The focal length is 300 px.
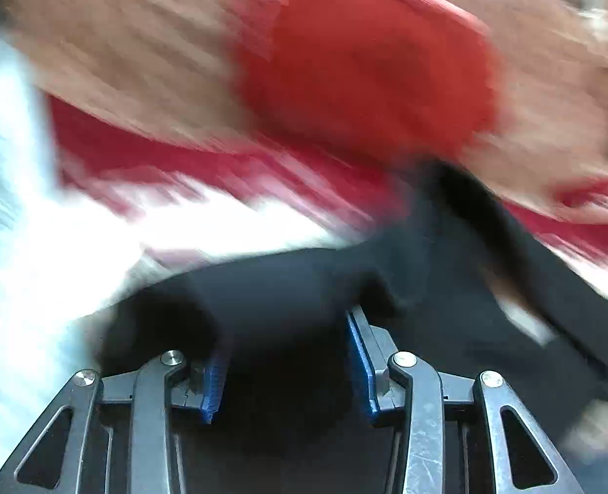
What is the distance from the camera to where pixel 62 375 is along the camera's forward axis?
0.120 meters

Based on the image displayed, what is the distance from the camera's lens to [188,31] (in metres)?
0.346

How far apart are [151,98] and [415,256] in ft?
1.389

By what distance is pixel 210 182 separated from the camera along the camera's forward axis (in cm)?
26.8

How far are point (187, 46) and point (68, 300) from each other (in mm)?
392

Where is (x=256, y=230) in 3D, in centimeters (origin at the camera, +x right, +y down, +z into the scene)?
(-3.6, -1.2, 22.8)

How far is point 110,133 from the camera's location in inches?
11.27

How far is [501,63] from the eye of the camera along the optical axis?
455 millimetres

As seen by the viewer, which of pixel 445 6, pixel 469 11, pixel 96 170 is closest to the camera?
pixel 96 170

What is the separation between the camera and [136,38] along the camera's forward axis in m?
0.331

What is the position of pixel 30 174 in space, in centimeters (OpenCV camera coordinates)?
(-24.9, -6.3, 18.4)

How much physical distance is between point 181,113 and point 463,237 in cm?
40.4

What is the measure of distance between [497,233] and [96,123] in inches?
17.45

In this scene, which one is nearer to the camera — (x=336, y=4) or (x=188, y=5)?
(x=336, y=4)

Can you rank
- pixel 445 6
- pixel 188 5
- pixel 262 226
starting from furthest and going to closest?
1. pixel 188 5
2. pixel 445 6
3. pixel 262 226

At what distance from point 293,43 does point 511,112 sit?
49.0 centimetres

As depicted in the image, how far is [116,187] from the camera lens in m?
0.246

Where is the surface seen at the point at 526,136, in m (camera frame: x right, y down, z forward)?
(0.487, -0.228, 0.491)

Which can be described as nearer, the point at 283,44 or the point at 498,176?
the point at 283,44

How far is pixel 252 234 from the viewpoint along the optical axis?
0.736ft

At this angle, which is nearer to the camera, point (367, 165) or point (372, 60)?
point (372, 60)

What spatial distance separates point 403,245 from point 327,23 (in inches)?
10.85

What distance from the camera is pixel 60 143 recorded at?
24.3 cm
